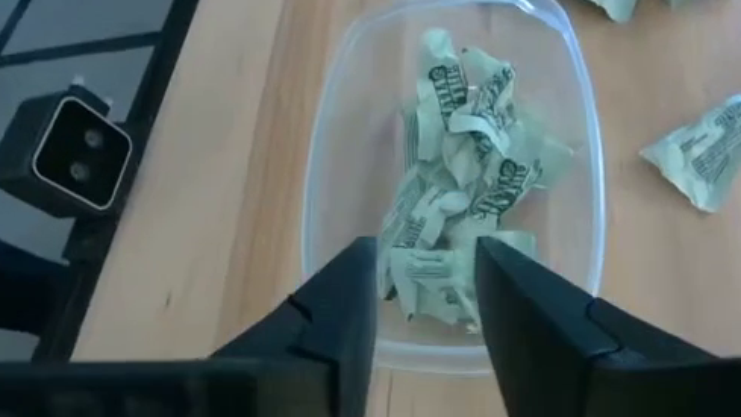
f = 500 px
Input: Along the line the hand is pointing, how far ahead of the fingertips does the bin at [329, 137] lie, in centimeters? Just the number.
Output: 13.7
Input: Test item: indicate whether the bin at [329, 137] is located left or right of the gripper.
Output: left
